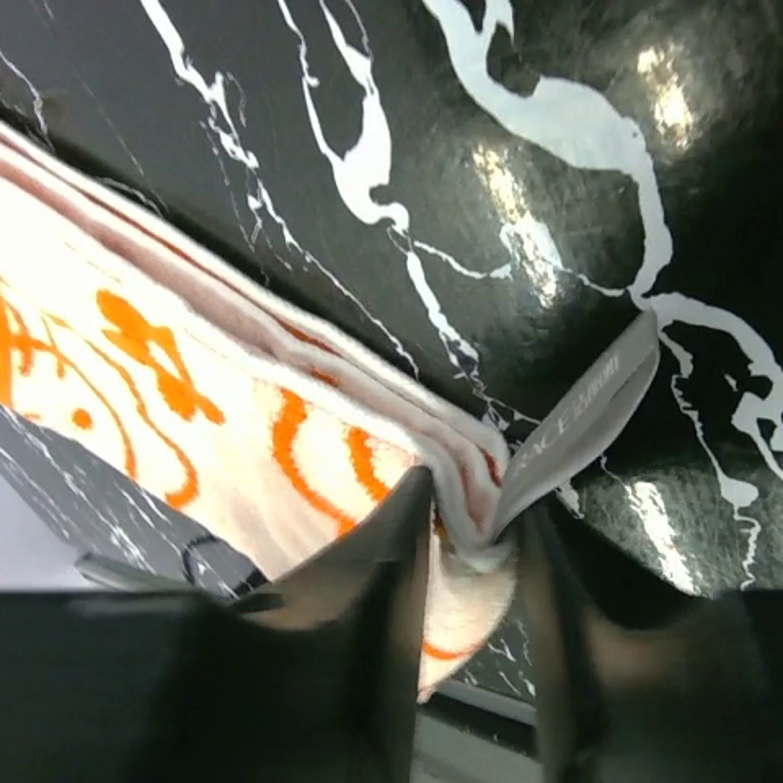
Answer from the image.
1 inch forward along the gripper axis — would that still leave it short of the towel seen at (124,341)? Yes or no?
Yes
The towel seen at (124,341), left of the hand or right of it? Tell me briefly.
For alignment with the towel seen at (124,341), the direction of travel is left.
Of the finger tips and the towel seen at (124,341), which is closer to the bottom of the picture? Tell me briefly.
The finger tips are nearer the bottom of the picture than the towel seen at (124,341).
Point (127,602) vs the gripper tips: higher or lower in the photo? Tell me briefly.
In the photo, point (127,602) appears lower than the gripper tips.
